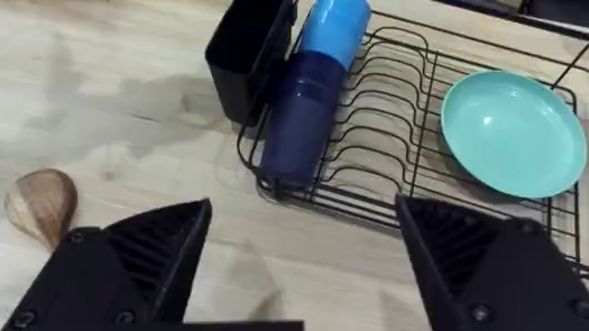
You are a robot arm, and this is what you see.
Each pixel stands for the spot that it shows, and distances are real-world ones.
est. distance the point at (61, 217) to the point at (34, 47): 262 millimeters
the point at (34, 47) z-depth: 549 millimeters
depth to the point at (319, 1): 507 millimeters
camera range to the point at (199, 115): 517 millimeters
